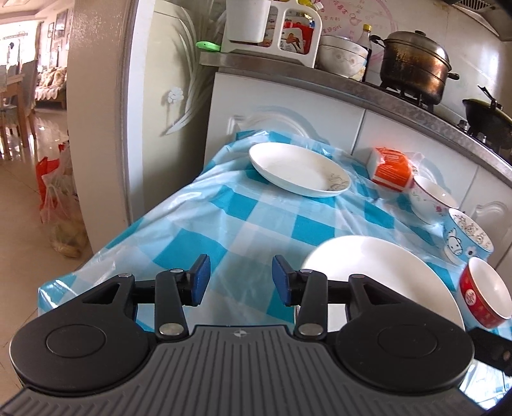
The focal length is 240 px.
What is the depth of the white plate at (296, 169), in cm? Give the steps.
Physical size ≈ 17.2 cm
Edges: (249, 153), (349, 187)
Apparent size = √((349 - 249)² + (187 - 153)²) = 106 px
Depth = focal length × physical size / apparent size = 240 × 17.2 / 106 = 38.9 cm
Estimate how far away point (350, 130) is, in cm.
51.9
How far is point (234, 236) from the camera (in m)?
0.248
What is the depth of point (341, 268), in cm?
20.4
